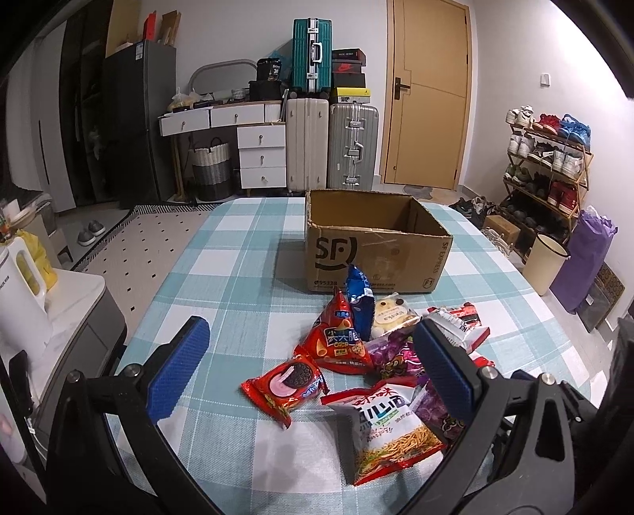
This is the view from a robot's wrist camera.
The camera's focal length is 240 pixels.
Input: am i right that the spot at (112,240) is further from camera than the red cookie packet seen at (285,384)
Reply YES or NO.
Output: YES
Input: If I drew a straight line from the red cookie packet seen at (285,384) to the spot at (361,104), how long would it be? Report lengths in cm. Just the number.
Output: 179
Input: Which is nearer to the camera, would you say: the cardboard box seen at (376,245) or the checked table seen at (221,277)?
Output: cardboard box
